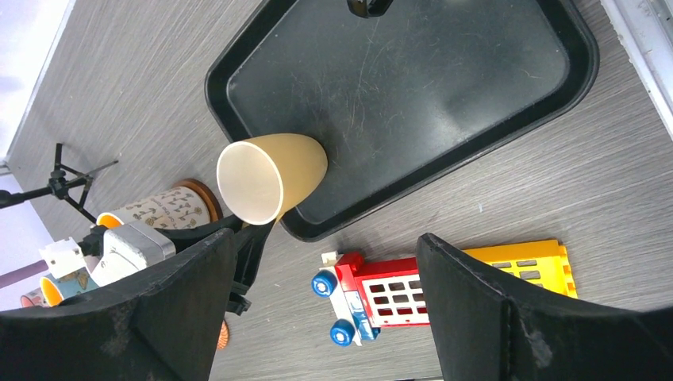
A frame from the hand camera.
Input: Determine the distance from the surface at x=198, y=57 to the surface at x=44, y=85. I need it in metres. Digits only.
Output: 0.431
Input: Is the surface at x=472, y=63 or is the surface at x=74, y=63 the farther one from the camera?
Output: surface at x=74, y=63
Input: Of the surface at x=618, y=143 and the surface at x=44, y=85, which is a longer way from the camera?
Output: surface at x=44, y=85
